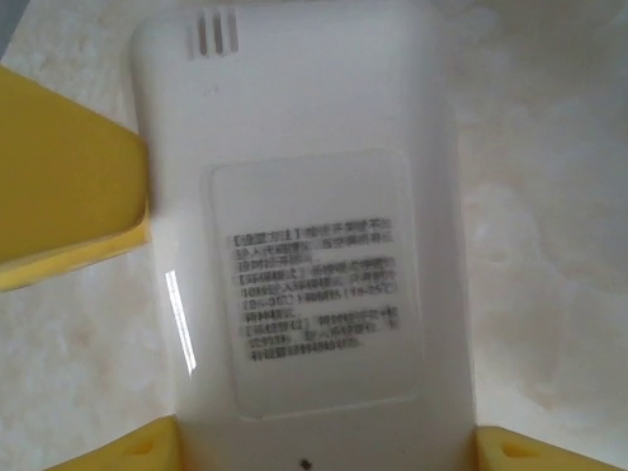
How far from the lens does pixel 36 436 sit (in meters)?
0.310

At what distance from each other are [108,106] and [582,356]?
12.28 inches

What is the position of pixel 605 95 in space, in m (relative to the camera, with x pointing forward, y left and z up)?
(0.170, -0.100, 0.048)

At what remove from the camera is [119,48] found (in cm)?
34.2

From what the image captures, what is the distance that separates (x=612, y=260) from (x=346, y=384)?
12.5 centimetres

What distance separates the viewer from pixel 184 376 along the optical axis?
7.9 cm

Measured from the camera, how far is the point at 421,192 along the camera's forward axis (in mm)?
78

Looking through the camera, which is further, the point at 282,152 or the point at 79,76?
the point at 79,76

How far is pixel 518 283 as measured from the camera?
173 mm

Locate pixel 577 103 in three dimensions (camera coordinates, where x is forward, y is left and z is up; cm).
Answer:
(17.5, -9.3, 4.6)

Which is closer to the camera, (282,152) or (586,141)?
(282,152)

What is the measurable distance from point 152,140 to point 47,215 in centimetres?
2.0

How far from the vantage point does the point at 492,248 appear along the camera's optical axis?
0.181 metres

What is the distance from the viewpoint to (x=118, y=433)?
26.9 cm

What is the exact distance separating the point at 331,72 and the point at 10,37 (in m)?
0.475

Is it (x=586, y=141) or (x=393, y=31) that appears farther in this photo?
(x=586, y=141)

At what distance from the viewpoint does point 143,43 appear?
3.09 inches
